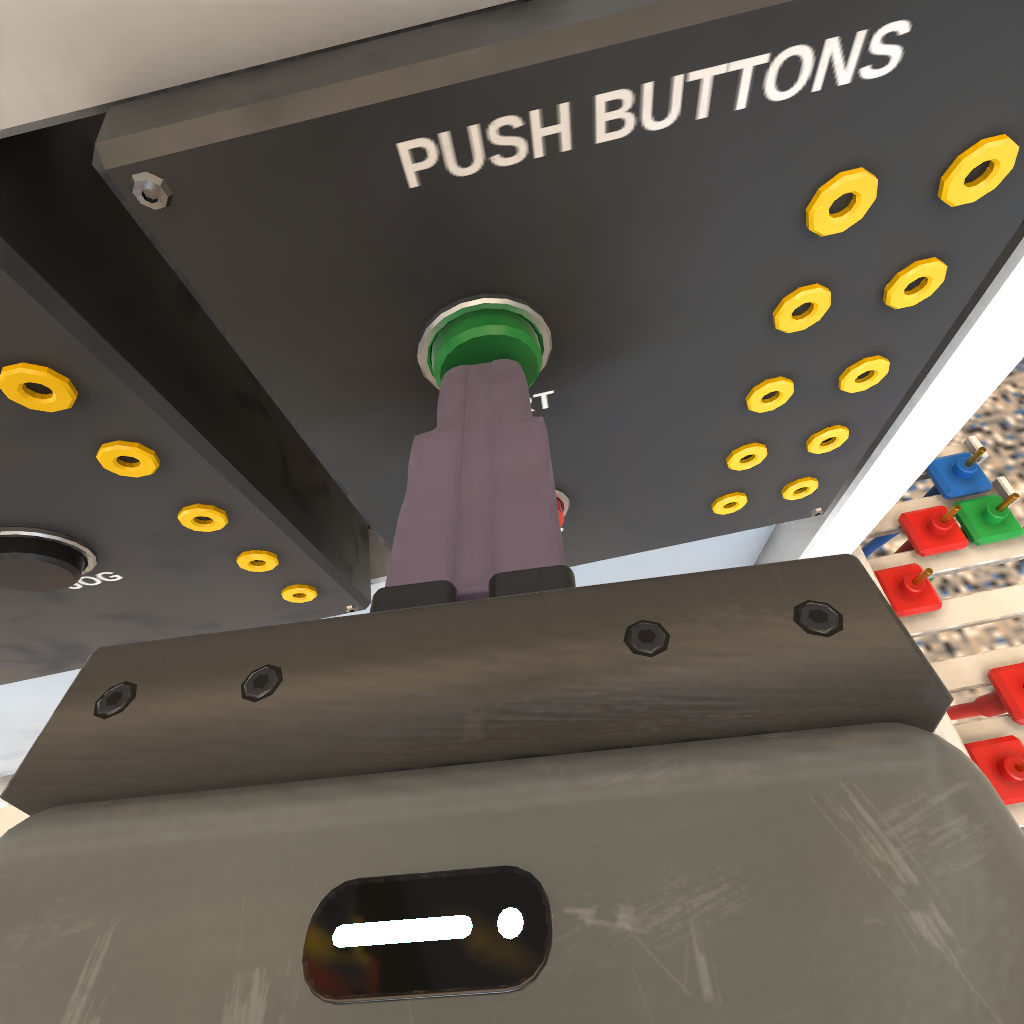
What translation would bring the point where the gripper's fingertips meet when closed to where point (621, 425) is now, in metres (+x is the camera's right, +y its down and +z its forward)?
(0.041, -0.002, 0.038)

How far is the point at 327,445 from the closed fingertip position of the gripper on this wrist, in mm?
55

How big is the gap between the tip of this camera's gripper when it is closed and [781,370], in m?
0.094

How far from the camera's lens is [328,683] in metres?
0.064

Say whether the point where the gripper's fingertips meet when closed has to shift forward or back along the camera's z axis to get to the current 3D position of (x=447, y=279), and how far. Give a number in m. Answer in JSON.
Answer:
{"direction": "back", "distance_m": 0.020}

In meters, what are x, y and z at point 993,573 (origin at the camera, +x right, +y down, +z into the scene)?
(1.248, 0.159, 1.497)

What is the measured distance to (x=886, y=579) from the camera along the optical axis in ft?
1.191

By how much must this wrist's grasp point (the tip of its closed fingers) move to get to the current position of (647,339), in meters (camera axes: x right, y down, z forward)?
(0.042, -0.021, 0.006)

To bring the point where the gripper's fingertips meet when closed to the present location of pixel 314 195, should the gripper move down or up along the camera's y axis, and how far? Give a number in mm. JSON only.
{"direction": "up", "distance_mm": 34}

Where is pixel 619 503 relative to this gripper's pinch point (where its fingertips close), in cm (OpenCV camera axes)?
(4.9, 2.3, 8.2)

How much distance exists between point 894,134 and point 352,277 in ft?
0.383

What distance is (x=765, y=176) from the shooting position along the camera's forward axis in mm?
122

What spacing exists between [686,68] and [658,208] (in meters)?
0.026

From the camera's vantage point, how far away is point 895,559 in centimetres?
37.7

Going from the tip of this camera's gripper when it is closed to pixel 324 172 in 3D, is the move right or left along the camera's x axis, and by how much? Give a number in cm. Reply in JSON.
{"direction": "left", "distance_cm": 2.9}

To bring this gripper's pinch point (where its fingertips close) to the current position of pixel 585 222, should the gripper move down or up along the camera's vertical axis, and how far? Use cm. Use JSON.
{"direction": "up", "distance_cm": 3.6}

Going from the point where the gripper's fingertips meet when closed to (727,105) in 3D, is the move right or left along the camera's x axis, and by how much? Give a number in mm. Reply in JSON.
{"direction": "right", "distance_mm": 46}

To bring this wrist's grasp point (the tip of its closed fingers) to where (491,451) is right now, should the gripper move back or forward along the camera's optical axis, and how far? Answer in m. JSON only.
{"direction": "back", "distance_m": 0.039}

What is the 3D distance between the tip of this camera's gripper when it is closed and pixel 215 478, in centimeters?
9.2

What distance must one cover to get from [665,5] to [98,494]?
18.9 cm
